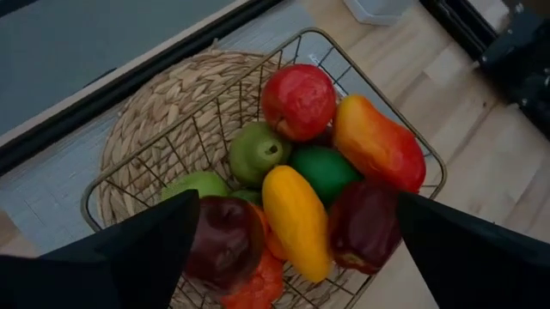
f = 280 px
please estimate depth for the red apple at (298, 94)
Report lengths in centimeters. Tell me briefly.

The red apple at (298, 94) appears at a camera distance of 27.3 centimeters.

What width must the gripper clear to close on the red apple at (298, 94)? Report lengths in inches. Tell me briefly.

Width-wise, the red apple at (298, 94) comes in at 2.9 inches.

